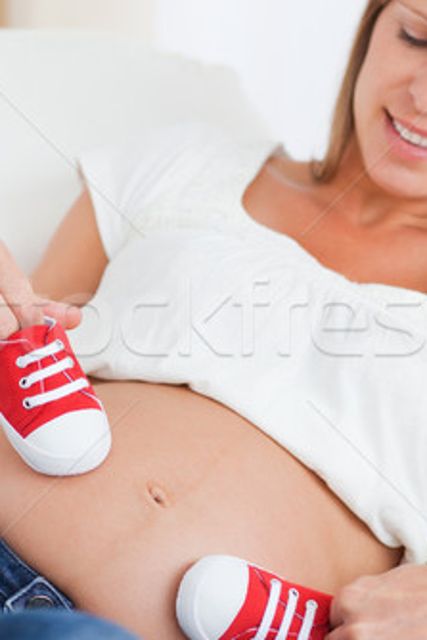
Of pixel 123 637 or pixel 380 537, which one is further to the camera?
pixel 380 537

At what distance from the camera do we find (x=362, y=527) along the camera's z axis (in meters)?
1.02

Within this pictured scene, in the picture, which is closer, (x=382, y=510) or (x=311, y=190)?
(x=382, y=510)

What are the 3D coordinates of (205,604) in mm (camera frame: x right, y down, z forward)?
(-6, 208, 820)

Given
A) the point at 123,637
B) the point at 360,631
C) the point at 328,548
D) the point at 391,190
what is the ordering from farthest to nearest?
1. the point at 391,190
2. the point at 328,548
3. the point at 360,631
4. the point at 123,637

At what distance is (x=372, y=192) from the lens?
1.22 m

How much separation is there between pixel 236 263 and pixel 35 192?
1.09 ft

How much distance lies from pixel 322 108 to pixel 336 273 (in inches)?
49.8

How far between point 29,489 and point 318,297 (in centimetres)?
34

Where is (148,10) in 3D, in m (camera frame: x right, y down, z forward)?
(-0.13, -0.64, 2.30)

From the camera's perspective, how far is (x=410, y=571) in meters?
0.86

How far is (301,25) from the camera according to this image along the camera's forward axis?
7.52 feet

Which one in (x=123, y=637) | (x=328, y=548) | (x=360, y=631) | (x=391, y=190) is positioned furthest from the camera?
(x=391, y=190)

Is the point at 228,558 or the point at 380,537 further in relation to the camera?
the point at 380,537

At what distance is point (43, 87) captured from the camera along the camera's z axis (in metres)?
1.41

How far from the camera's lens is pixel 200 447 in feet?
3.13

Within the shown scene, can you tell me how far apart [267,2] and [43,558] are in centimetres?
166

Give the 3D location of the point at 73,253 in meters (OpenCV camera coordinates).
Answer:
(-0.15, -0.07, 1.20)

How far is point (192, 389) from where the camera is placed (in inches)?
40.3

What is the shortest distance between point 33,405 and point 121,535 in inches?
4.9

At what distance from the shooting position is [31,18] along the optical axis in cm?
229

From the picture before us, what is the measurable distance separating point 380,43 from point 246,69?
1.21m

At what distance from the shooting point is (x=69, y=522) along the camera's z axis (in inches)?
35.2
